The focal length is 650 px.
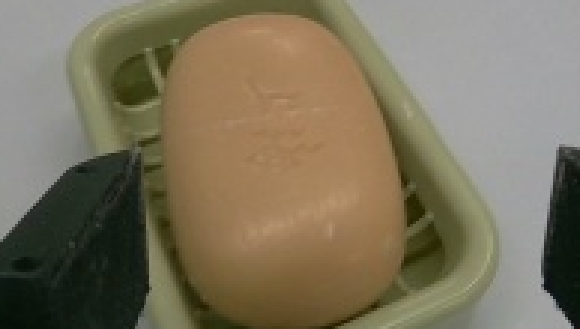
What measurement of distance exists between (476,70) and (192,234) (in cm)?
12.4

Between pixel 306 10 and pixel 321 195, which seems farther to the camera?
pixel 306 10

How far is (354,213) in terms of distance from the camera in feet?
0.480

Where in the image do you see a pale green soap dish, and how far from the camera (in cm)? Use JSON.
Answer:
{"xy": [458, 282], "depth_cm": 15.0}

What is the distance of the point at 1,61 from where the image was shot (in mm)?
222

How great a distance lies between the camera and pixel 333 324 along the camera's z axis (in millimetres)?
150

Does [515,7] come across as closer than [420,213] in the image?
No

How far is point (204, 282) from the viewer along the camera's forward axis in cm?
14.5

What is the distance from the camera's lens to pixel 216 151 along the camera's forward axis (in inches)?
6.00

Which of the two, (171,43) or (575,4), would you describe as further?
(575,4)

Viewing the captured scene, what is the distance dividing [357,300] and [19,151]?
12.0 centimetres

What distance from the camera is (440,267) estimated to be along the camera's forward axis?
0.544 ft

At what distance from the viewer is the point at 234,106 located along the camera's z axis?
0.519 ft

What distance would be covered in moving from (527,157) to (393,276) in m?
0.078

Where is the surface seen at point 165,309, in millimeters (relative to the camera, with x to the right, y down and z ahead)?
(-28, 32, 145)

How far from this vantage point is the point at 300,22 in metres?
0.177

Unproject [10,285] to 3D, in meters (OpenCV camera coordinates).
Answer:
(-0.028, 0.012, 0.064)

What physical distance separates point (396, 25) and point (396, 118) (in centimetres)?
7.1
